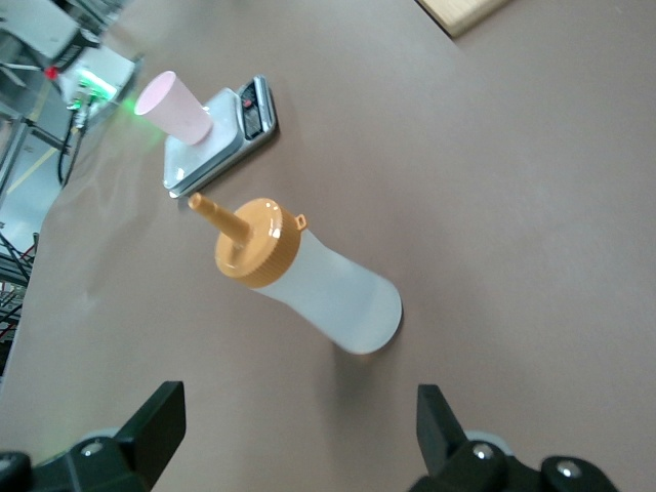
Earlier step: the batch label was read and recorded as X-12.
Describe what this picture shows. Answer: A white squeeze bottle with an orange-yellow cap is on a brownish tabletop near a pink cup on a silver scale, with two black gripper fingers at the bottom edge.
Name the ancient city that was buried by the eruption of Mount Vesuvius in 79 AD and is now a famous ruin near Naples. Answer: Pompeii
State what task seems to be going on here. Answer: The gripper seems to be about to pick up the squeeze bottle, perhaps to dispense something into the cup on the scale.
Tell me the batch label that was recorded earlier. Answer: X-12
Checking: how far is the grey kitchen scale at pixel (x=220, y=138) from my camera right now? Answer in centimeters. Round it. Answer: 57
